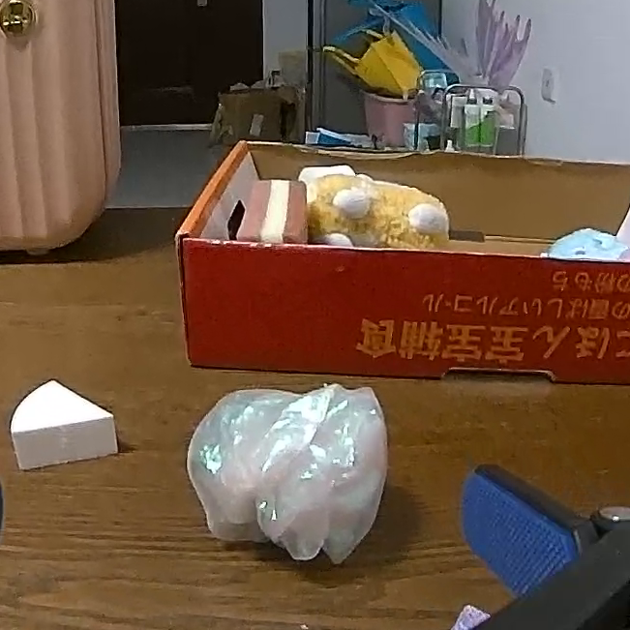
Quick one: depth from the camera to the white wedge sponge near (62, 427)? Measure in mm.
approximately 295 mm

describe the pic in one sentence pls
A shiny iridescent crumpled bundle and a white wedge sit on a brown wooden table, in front of a red box holding a yellow fuzzy toy and a striped block, with a blue-padded gripper at lower right.

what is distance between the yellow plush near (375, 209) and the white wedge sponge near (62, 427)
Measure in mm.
approximately 245 mm

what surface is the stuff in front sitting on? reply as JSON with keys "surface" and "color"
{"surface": "wooden tabletop", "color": "brown"}

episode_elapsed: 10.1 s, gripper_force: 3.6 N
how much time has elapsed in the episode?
10.1 s

